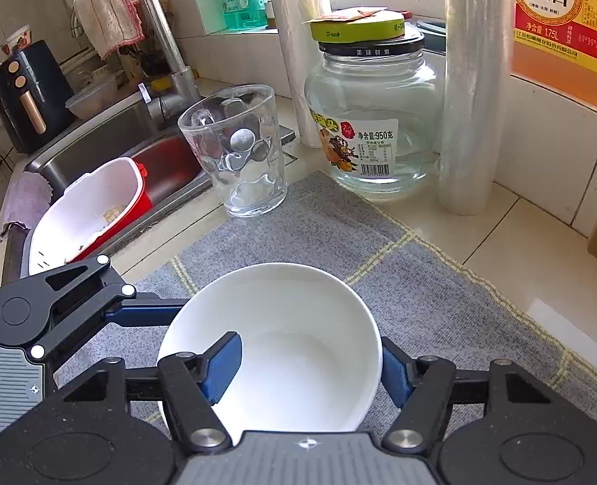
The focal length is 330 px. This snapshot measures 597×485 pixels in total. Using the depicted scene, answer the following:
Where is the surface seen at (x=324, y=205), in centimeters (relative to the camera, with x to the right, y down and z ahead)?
(2.2, -3.1, 28.5)

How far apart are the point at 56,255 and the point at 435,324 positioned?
0.491 m

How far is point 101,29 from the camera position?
375mm

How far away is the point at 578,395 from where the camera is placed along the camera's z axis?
13.3 cm

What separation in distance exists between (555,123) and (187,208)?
34.5 cm

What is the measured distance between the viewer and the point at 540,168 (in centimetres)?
22.4

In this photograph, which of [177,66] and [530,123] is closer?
[530,123]

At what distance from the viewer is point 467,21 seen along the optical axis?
15.5cm

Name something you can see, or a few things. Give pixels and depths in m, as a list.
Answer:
- bowl (283, 315): 0.163 m

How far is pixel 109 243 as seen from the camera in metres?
0.304

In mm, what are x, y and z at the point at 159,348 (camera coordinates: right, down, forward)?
(-100, 74, 217)

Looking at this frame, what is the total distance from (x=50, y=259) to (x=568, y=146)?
0.607 meters

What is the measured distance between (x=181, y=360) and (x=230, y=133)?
184mm

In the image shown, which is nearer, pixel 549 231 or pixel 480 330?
pixel 480 330

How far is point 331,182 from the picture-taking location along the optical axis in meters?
0.304

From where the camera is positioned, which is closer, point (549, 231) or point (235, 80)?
point (549, 231)

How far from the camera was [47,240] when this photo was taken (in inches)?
15.80

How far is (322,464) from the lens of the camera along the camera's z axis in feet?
0.152
